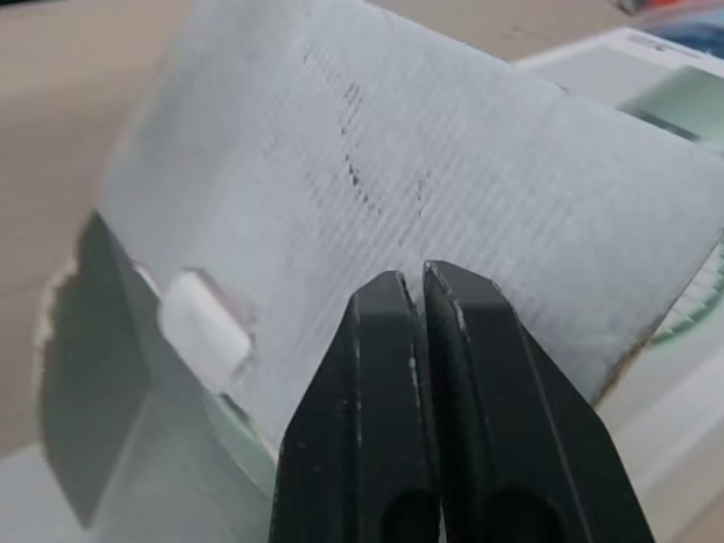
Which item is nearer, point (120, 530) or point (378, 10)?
point (378, 10)

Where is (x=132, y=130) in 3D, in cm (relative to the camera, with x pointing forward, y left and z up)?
(17.5, 6.4, 3.9)

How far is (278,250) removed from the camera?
13.3 cm

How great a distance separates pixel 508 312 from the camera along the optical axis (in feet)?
0.26

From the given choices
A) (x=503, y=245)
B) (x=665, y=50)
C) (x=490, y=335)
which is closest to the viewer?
(x=490, y=335)

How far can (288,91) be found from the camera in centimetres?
14.0

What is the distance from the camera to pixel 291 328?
126mm

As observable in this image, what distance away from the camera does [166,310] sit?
0.15 m

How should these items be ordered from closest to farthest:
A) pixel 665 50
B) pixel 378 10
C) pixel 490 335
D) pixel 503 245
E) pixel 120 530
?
1. pixel 490 335
2. pixel 503 245
3. pixel 378 10
4. pixel 120 530
5. pixel 665 50

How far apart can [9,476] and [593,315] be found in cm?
20.2

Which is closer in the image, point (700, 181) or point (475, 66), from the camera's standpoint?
point (700, 181)

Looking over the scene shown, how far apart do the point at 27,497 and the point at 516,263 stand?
185 mm

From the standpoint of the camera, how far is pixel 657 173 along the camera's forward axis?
8.9 centimetres

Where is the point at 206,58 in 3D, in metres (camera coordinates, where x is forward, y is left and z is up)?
(0.159, 0.040, 0.054)

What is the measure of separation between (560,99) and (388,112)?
0.04m

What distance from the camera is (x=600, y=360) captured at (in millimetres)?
90

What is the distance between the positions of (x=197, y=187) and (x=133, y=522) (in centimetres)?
11.4

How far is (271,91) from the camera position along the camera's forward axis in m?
0.14

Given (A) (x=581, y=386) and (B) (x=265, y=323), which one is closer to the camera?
(A) (x=581, y=386)

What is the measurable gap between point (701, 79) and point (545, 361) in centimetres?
22.9

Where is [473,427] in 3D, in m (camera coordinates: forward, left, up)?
(0.066, -0.011, -0.016)

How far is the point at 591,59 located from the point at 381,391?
24.4 cm

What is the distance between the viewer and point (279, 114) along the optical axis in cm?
14.0
